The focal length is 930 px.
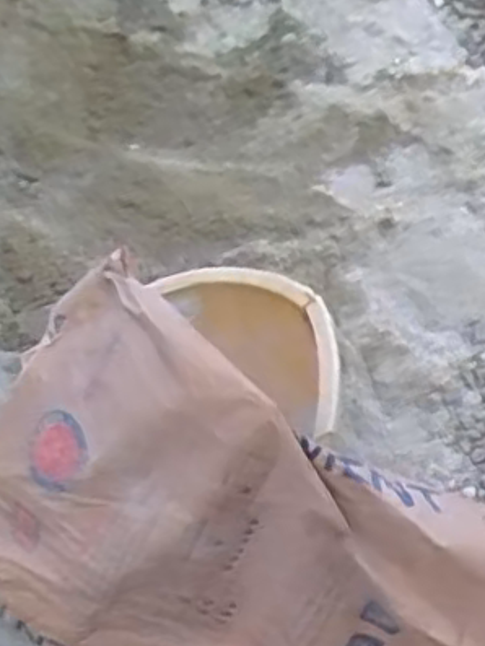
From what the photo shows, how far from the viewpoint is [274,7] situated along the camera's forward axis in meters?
1.805

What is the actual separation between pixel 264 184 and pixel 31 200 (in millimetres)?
385

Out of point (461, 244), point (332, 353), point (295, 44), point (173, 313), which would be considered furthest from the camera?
point (295, 44)

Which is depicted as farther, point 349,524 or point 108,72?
point 108,72

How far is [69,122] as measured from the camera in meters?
1.661

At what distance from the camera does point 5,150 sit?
1.576 metres

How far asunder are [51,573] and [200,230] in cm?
64.1

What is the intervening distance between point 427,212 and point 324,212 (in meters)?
0.156

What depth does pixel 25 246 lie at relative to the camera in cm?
144.3

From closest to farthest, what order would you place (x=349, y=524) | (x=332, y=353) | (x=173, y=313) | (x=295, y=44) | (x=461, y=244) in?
1. (x=349, y=524)
2. (x=173, y=313)
3. (x=332, y=353)
4. (x=461, y=244)
5. (x=295, y=44)

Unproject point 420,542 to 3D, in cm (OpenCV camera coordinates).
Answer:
(15.2, 18.8, 80.3)

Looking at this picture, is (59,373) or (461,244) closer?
(59,373)

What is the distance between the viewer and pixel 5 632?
1.050 metres

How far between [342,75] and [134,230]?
0.482 metres

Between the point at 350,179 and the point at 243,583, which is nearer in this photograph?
the point at 243,583

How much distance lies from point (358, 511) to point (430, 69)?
1.096 metres

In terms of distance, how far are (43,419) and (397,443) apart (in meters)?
0.501

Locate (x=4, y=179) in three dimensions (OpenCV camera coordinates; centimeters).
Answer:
(-39.8, -23.9, 154.6)

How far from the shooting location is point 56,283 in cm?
141.1

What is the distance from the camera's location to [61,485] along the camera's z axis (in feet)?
3.075

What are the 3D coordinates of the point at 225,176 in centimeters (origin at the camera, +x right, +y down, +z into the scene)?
(-2.8, -24.0, 152.3)

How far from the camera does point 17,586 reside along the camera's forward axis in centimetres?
101.5

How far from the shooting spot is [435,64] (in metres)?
1.686
